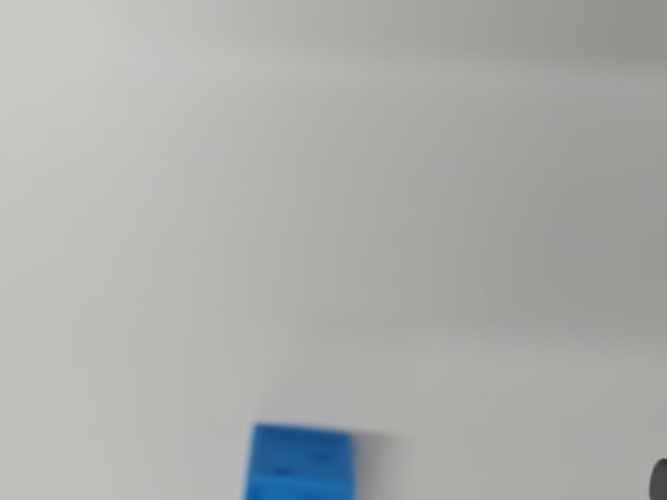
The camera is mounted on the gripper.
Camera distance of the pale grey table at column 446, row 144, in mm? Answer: 426 mm
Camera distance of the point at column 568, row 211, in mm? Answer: 438 mm
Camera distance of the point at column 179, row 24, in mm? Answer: 405 mm
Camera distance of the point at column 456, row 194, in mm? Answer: 434 mm
